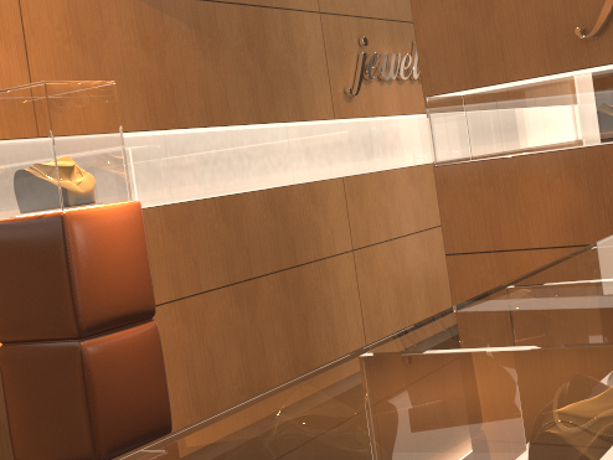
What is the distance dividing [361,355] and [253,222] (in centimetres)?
493

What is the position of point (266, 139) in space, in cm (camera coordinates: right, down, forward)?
(-25, -57, 687)

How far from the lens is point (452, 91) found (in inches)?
242

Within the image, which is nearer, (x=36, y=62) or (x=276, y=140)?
(x=36, y=62)

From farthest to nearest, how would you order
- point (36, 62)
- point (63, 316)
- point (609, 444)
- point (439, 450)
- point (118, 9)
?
point (118, 9), point (36, 62), point (63, 316), point (439, 450), point (609, 444)

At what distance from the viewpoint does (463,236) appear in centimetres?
624

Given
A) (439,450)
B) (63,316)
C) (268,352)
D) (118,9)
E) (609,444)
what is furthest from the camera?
(268,352)

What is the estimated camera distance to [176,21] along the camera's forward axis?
244 inches

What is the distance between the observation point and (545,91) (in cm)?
576

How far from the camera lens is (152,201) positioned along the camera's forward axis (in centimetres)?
590

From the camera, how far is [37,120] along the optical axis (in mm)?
4265

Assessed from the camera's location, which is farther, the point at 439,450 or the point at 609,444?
the point at 439,450

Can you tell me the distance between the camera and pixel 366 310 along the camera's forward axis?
773cm

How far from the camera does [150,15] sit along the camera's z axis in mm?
6013

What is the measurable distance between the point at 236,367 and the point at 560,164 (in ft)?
7.13

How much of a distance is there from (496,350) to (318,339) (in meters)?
5.56

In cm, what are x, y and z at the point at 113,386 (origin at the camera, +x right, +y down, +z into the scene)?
(-74, 60, 434)

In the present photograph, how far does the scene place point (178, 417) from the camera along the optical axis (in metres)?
5.92

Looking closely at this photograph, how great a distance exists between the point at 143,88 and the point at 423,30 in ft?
5.31

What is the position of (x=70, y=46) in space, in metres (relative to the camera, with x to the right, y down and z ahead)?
(-1.16, -0.91, 5.47)

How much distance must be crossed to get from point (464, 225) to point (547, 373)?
485cm

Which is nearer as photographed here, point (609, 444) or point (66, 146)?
point (609, 444)

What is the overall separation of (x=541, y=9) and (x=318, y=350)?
2.68 m
